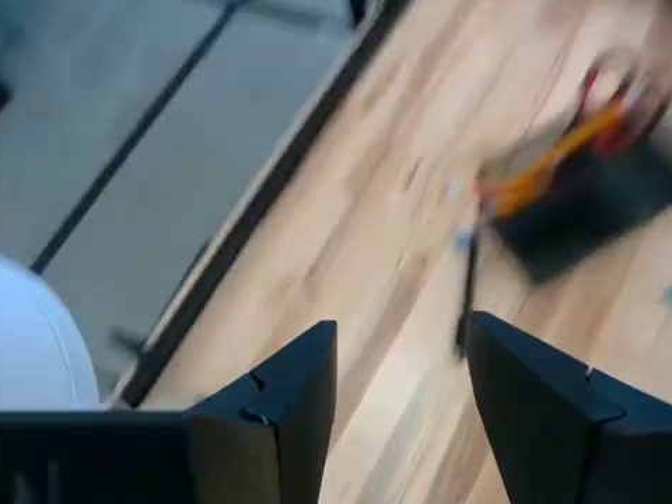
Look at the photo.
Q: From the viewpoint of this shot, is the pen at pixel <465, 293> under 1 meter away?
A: Yes
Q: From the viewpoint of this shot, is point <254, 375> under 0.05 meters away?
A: No
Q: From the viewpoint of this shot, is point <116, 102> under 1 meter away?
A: No
